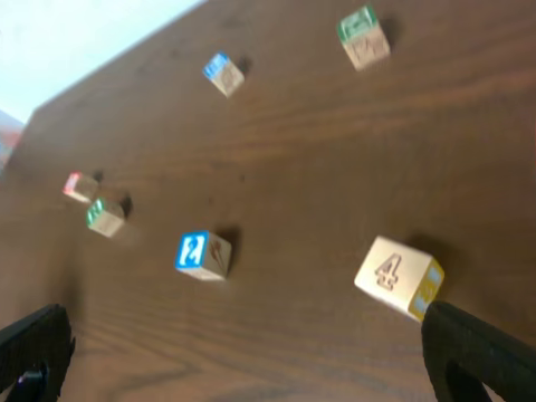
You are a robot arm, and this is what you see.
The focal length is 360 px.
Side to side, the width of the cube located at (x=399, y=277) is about 40 millimeters.
